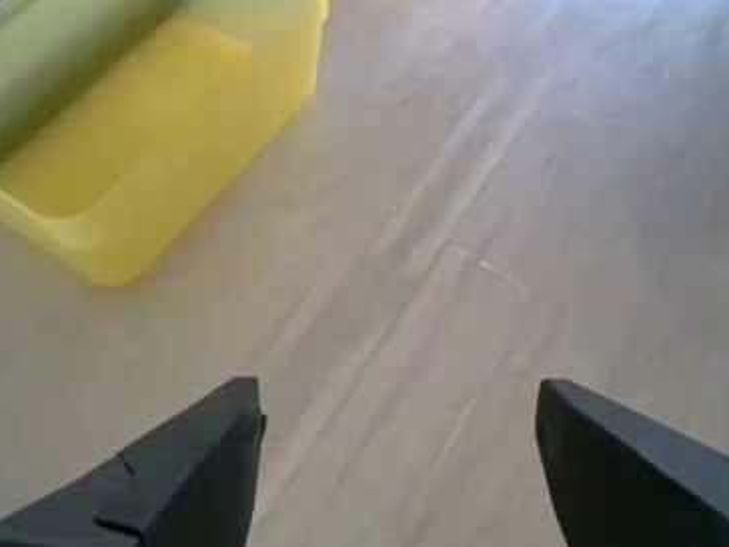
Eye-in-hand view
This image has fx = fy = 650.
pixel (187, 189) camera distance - 29.5 centimeters.
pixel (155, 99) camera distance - 35.8 centimeters.
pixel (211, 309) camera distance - 29.3 centimeters.
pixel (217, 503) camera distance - 8.0 centimeters.
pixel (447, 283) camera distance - 30.4 centimeters.
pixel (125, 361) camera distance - 27.9 centimeters.
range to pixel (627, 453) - 7.8 centimeters.
